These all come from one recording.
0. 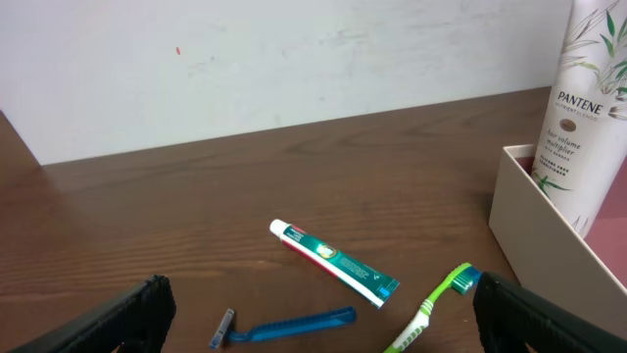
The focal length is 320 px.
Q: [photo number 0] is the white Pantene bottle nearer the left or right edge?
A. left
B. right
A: B
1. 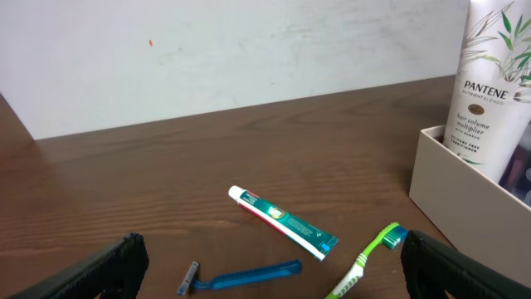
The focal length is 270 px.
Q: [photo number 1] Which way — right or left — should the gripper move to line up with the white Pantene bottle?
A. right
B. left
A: A
